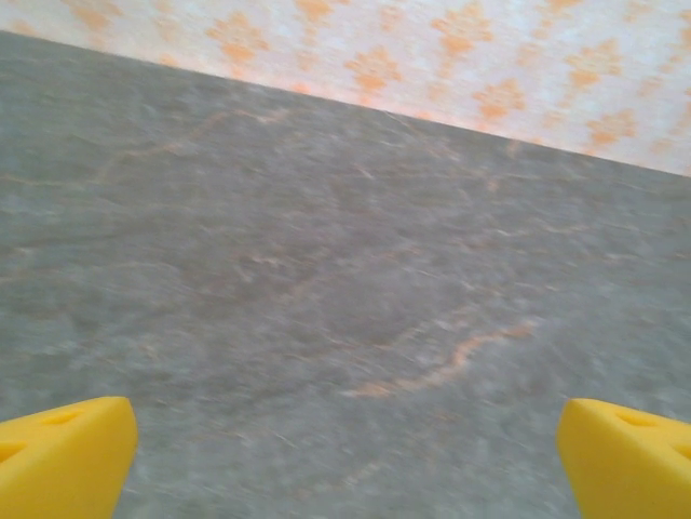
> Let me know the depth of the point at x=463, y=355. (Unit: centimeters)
It's roughly 33.2 centimeters from the lens.
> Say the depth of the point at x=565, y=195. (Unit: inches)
Close to 18.3 inches.
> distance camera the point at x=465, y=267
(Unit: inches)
Maybe 14.9 inches.
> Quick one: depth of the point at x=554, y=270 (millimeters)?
Roughly 400 millimeters from the viewpoint.
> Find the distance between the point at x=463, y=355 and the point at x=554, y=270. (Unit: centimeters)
~14.2 centimeters
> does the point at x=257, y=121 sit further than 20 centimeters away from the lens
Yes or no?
Yes.
